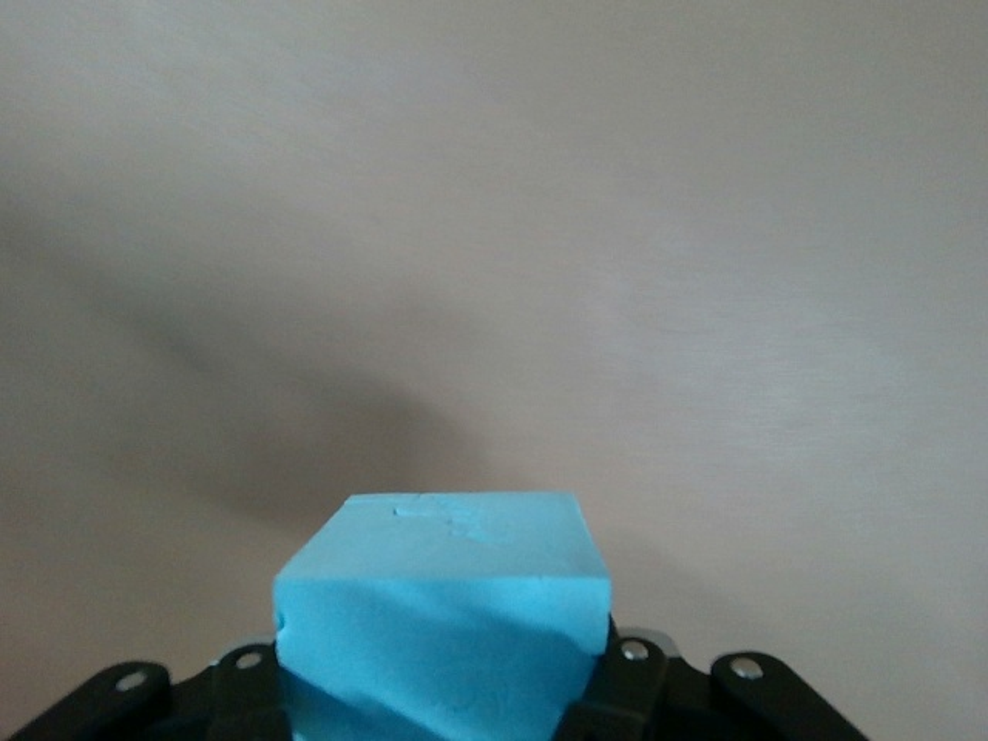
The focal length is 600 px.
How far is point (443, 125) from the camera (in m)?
0.250
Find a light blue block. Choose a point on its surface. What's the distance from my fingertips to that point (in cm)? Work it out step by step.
Where the fingertips would meet: pixel (458, 590), depth ~ 16.4 cm
Light blue block: pixel (440, 616), depth ~ 10.8 cm
Ahead = object depth - fingertip depth = 10.8 - 16.4 = -5.6 cm
Right of the fingertips ~ 0.0 cm
Down from the fingertips ~ -1.5 cm
Straight-line distance = sqrt(ahead**2 + right**2 + down**2) = sqrt((-5.6)**2 + 0.0**2 + (-1.5)**2) = 5.8 cm
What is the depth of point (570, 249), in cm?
25.3
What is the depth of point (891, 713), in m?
0.264
